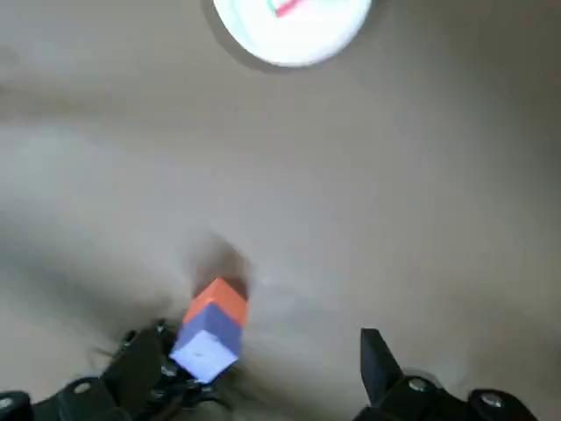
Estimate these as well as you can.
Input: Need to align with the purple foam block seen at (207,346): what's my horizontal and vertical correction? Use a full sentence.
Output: In the wrist camera view, aligning the jaws with the purple foam block seen at (207,346) takes a move of 8.2 cm to the left and 13.6 cm down.
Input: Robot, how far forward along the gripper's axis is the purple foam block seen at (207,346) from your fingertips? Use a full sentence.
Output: The gripper's remaining advance to be level with the purple foam block seen at (207,346) is 23.9 cm.
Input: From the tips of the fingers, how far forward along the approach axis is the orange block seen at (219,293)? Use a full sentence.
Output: The fingertips would draw even with the orange block seen at (219,293) after a forward move of 31.5 cm.
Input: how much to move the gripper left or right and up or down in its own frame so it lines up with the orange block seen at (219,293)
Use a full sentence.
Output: The in-plane displacement from the gripper axis to the orange block seen at (219,293) amounts to 8.1 cm to the left and 9.8 cm down.
